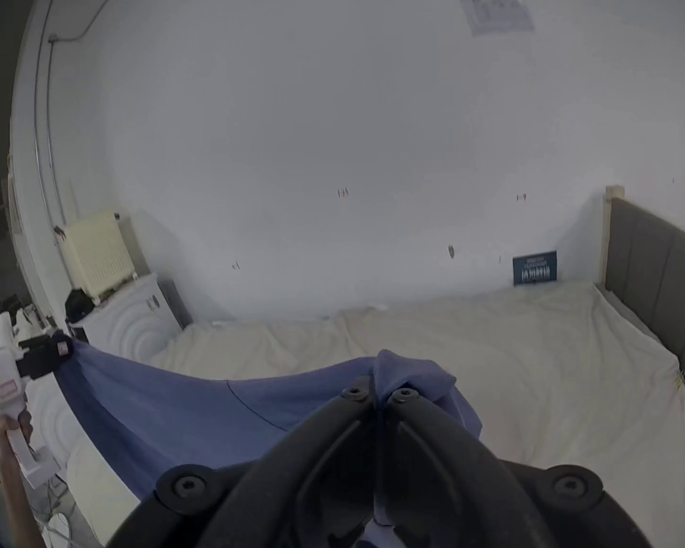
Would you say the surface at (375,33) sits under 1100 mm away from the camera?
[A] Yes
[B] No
[A]
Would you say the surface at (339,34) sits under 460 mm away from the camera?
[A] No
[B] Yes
[A]
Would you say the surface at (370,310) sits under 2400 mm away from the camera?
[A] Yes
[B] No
[A]
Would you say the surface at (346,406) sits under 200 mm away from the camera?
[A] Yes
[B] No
[A]
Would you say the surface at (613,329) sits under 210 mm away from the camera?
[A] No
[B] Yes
[A]
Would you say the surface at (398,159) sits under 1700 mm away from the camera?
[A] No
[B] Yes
[B]
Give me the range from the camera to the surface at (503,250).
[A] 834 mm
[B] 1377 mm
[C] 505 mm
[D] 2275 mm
[A]
